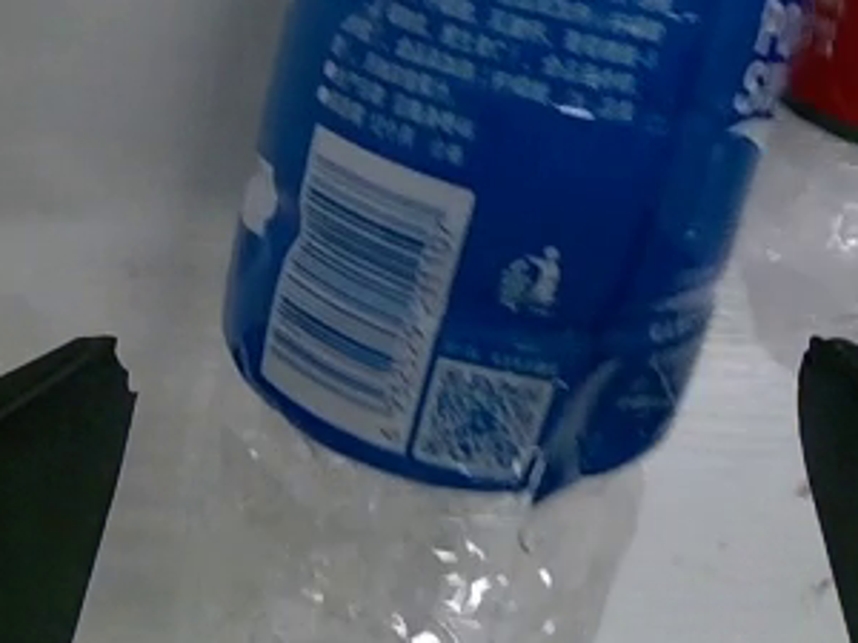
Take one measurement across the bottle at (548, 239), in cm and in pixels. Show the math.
Actual span ~ 5.7 cm
Opposite edges: (260, 172), (716, 279)
Span in pixels = sqrt((716 - 260)**2 + (279 - 172)**2) = 468 px
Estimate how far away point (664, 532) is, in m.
0.220
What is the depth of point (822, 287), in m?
0.192
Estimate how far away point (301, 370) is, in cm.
13.3
